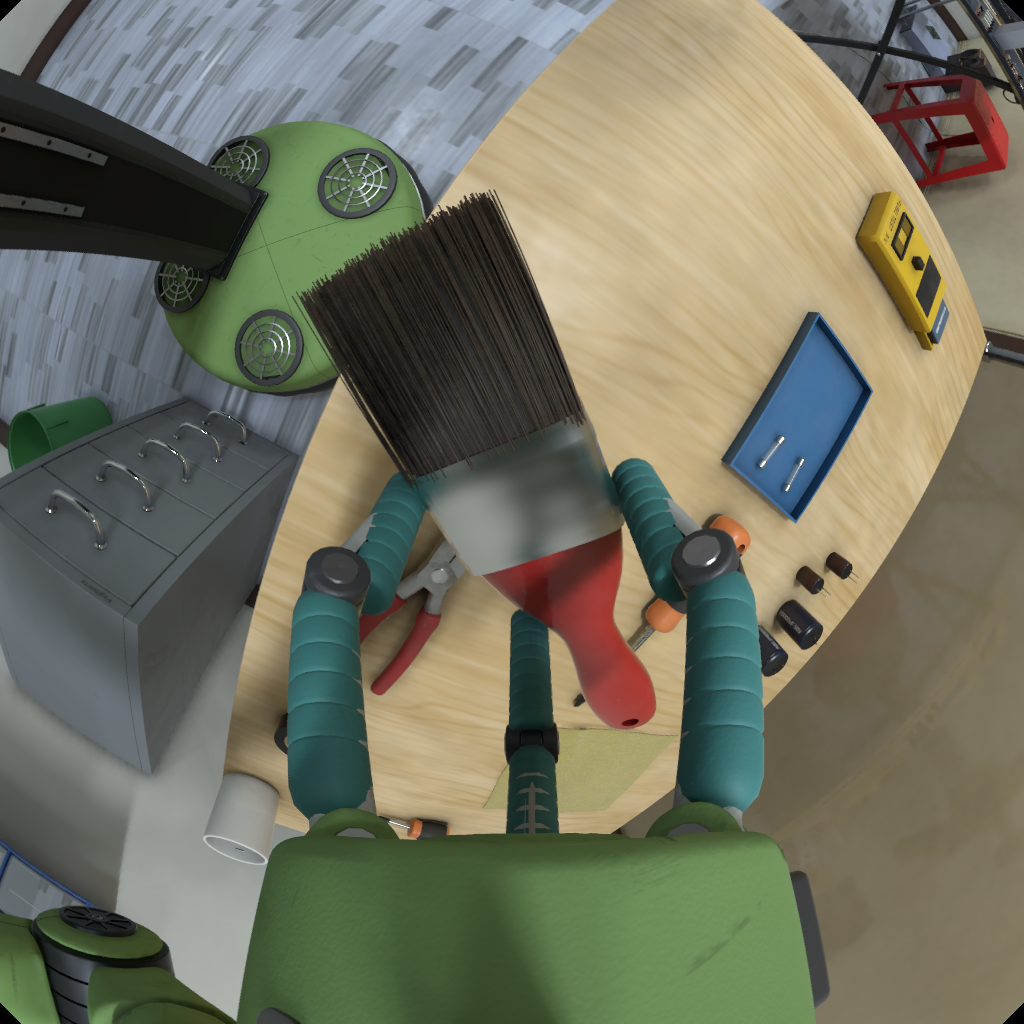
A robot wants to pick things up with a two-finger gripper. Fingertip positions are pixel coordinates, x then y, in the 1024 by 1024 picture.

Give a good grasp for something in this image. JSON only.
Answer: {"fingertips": [[780, 640], [805, 597]]}

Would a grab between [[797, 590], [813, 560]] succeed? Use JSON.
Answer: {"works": true}

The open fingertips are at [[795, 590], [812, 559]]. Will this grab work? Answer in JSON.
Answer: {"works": true}

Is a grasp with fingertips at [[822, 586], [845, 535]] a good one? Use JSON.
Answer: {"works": true}

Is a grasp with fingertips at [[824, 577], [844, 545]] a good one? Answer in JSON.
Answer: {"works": true}

